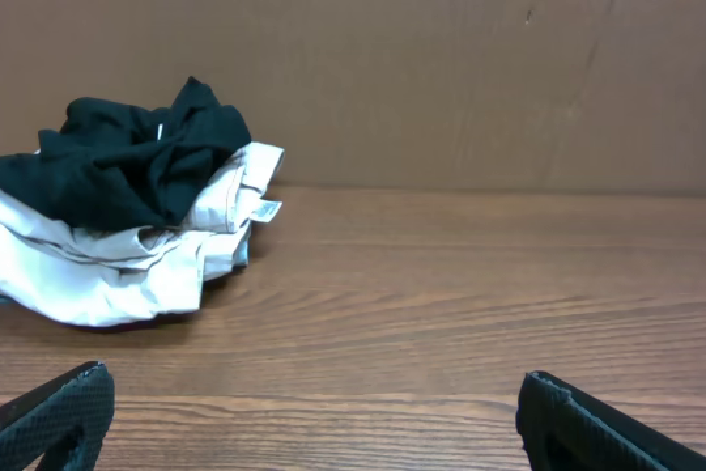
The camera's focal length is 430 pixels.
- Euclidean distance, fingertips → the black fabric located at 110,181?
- 268 mm.
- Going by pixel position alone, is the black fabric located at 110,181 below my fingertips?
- No.
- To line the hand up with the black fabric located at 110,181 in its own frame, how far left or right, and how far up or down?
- 151 mm to the left / 26 mm down.
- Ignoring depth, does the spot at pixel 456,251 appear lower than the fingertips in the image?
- No.
